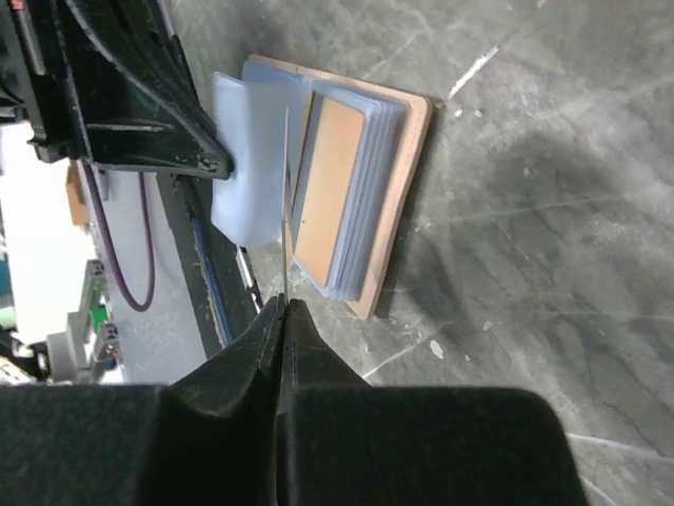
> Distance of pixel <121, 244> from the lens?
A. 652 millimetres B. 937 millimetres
A. 652 millimetres
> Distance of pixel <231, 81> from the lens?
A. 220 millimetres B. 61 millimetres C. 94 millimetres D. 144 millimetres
A. 220 millimetres
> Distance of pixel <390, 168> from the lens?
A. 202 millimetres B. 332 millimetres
A. 202 millimetres
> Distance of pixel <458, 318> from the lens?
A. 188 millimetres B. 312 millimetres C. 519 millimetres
A. 188 millimetres
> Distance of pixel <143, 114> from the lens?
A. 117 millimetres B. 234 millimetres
B. 234 millimetres
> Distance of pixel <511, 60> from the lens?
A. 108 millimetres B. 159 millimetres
B. 159 millimetres
